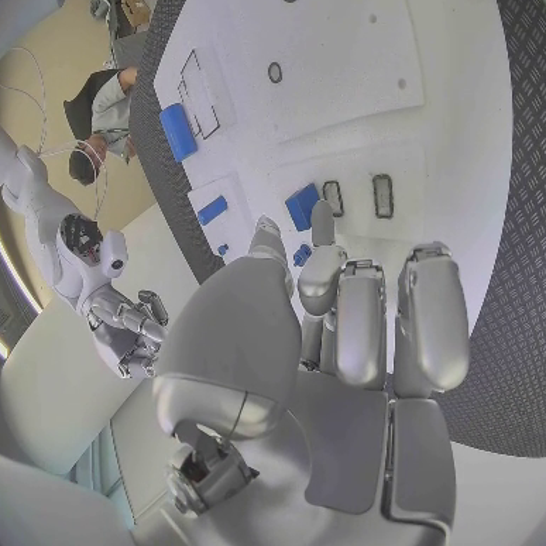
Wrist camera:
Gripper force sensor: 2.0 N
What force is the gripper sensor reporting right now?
2.0 N
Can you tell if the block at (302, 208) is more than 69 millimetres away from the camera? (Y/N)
Y
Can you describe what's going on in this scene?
A silvery robotic hand reaches over a white work surface that holds several blue pieces and some dark outlined shapes. Part of a white robot with another metallic hand is visible on the left, and a person with dark hair is in the background.
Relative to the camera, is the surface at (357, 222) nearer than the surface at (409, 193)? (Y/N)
N
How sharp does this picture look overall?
Somewhat soft and grainy
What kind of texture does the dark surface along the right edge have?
It has a repeating raised pattern of short dashes, like tread plate.
